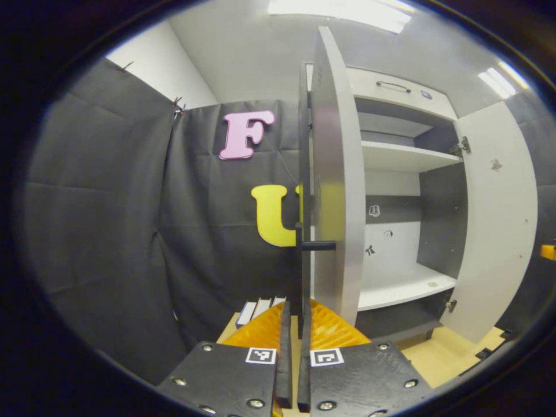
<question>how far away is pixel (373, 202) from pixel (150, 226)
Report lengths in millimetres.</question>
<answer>~604 mm</answer>
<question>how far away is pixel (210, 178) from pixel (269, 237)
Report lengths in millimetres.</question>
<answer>~218 mm</answer>
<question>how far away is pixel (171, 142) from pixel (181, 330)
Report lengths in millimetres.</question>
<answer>~781 mm</answer>
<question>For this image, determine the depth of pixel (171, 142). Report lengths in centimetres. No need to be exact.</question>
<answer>The depth is 48 cm.</answer>
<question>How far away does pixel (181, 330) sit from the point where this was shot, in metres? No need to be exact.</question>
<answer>0.50 m from the camera.</answer>
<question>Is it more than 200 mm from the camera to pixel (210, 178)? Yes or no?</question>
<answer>Yes.</answer>
